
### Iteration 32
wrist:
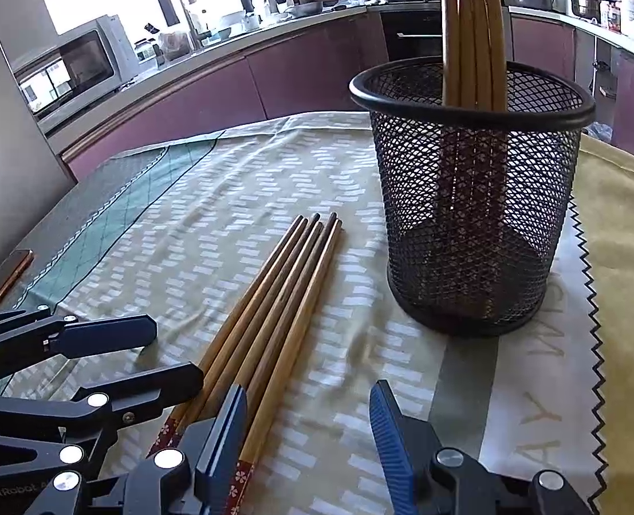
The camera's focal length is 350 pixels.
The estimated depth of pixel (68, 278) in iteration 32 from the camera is 26 cm.

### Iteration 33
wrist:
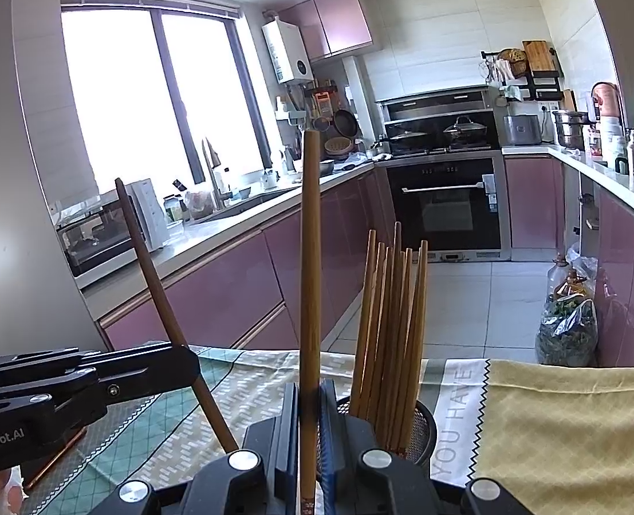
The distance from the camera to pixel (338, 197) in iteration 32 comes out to 24 cm.
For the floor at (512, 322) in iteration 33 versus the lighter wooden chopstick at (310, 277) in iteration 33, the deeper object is the floor.
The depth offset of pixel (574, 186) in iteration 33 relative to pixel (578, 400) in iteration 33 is 116 cm.
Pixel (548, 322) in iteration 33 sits 113 cm from the camera.
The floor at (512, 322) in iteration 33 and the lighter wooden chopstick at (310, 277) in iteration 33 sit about 182 cm from each other.
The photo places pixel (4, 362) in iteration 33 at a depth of 12 cm.
